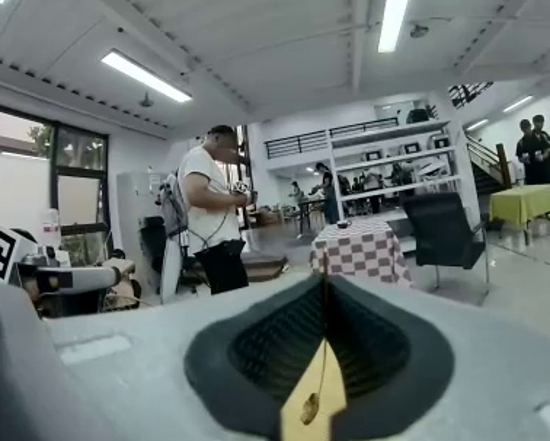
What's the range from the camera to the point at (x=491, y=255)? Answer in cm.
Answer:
200.5 cm
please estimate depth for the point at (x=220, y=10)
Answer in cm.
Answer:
156.0 cm
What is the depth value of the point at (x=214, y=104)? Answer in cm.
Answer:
367.5 cm
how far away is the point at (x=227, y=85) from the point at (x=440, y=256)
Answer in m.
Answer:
3.544 m
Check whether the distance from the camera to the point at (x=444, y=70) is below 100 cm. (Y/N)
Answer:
N
